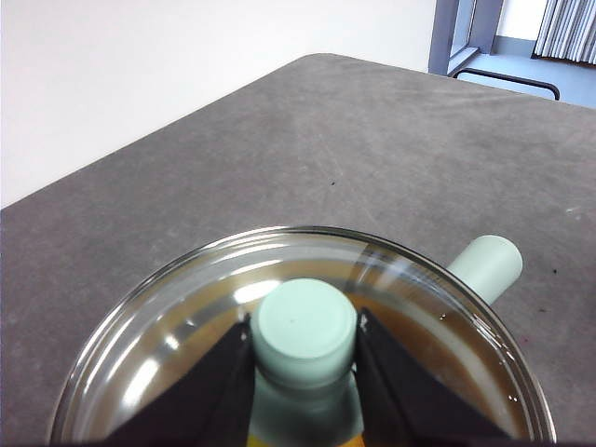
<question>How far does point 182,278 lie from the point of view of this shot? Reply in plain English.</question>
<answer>The distance between the camera and point 182,278 comes out to 0.17 m.</answer>
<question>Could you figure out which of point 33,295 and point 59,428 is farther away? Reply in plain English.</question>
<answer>Depth comparison of point 33,295 and point 59,428: the farther is point 33,295.</answer>
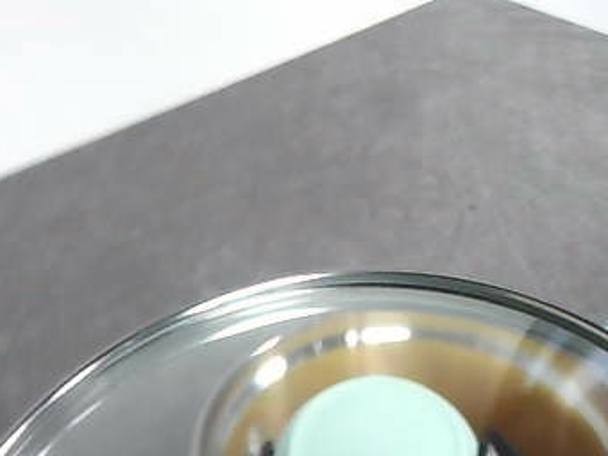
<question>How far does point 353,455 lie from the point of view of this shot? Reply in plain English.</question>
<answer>The distance between the camera and point 353,455 comes out to 0.11 m.</answer>
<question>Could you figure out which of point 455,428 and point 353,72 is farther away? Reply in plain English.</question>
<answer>Depth comparison of point 455,428 and point 353,72: the farther is point 353,72.</answer>
